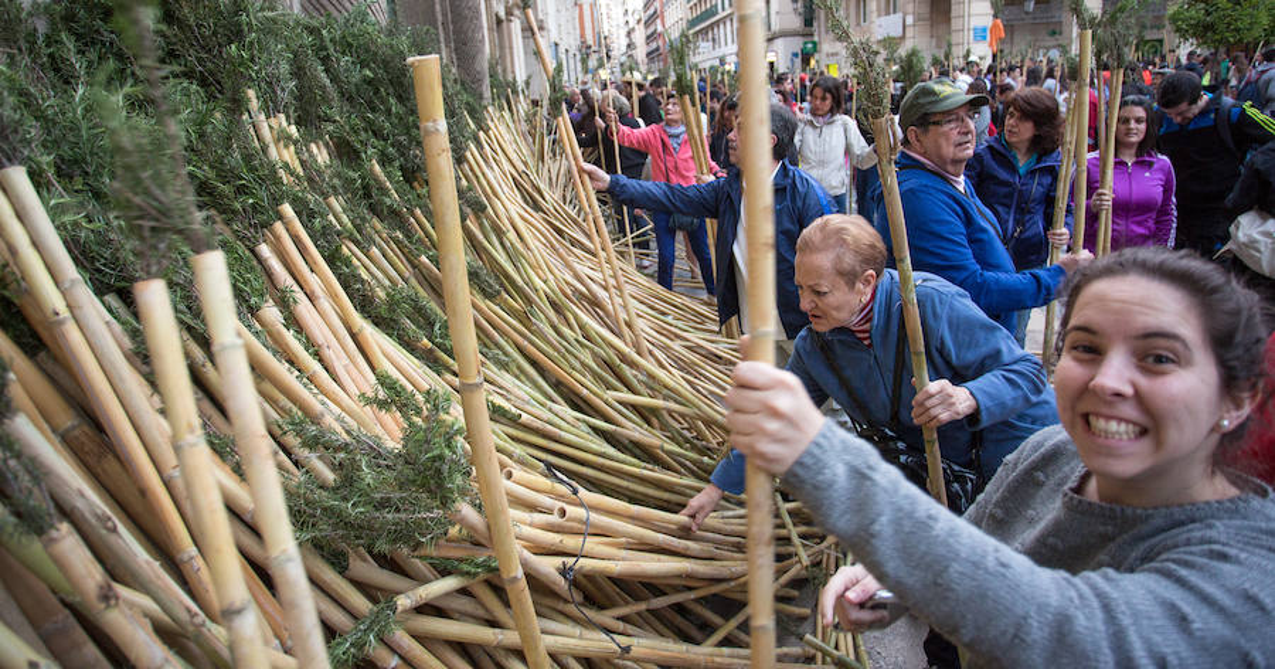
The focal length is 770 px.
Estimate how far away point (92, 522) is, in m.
0.955
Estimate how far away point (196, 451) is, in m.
0.725
